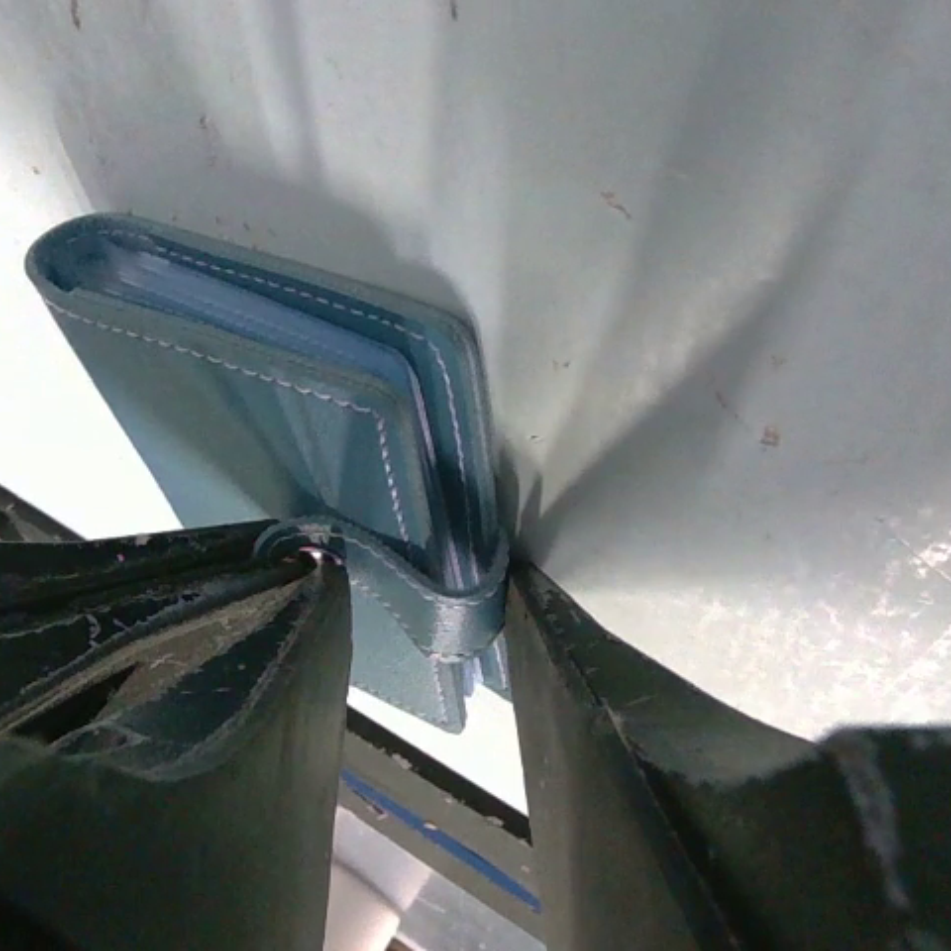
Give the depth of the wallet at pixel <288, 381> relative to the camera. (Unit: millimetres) 107 millimetres
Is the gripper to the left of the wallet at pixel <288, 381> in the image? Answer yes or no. no
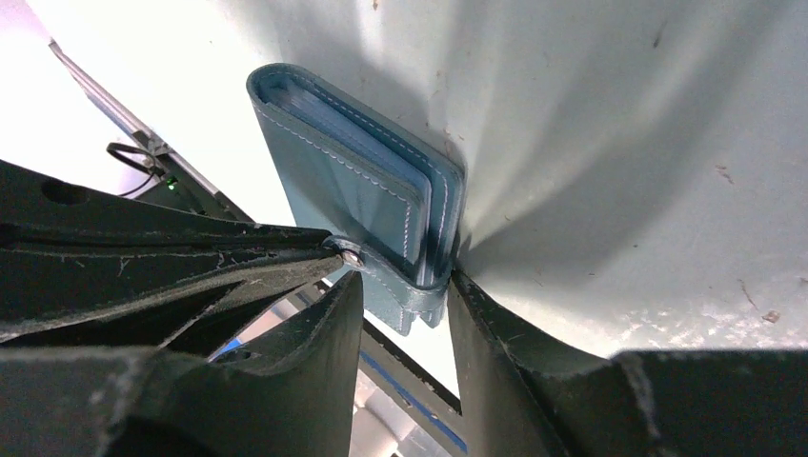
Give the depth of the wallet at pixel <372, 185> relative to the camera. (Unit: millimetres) 112 millimetres
